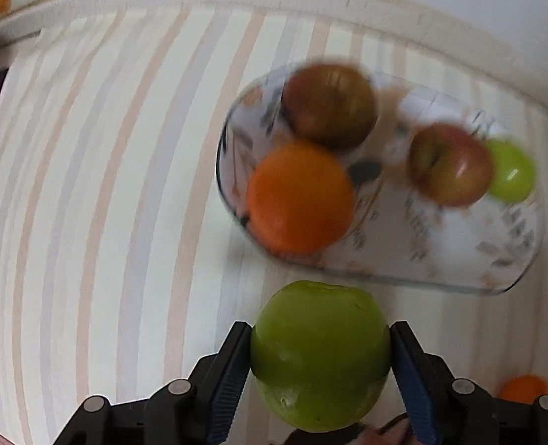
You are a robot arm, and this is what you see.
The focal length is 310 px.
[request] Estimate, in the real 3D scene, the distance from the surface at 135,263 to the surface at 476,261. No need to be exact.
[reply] 26 cm
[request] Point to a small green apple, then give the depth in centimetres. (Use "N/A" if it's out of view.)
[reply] 514,171, 18 cm
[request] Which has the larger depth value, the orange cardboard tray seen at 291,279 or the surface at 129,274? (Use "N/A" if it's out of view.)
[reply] N/A
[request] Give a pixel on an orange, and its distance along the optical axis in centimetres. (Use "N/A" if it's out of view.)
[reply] 300,198, 16 cm
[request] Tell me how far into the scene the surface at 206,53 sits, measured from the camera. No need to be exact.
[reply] 25 cm
